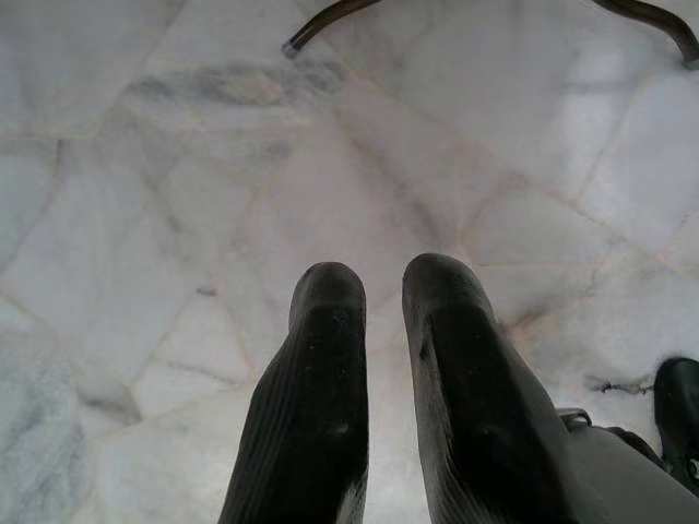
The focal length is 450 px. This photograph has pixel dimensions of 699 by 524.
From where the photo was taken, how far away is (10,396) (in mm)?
743

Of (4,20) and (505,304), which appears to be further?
(4,20)

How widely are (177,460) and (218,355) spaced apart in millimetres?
173

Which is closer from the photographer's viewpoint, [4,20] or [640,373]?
[640,373]

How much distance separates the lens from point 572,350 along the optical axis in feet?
2.091

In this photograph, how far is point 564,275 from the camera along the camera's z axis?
2.145ft

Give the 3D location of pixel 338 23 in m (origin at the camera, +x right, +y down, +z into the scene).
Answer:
(-0.027, -0.416, 0.761)

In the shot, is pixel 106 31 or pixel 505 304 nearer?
pixel 505 304

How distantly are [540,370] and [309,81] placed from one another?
1.943 ft

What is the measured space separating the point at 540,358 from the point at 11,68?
1.099 metres

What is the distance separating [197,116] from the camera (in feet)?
2.589

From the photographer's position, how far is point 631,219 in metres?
0.656

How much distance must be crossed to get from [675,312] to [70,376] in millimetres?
946

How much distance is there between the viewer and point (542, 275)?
2.156ft

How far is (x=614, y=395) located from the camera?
0.627 meters

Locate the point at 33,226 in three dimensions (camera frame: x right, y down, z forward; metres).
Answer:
(-0.590, -0.069, 0.810)

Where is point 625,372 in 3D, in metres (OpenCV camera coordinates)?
(0.387, 0.155, 0.628)

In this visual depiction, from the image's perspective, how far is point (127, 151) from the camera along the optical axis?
2.630 ft

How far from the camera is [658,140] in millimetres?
669

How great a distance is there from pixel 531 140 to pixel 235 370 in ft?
1.934

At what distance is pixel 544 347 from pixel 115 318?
68.3 cm
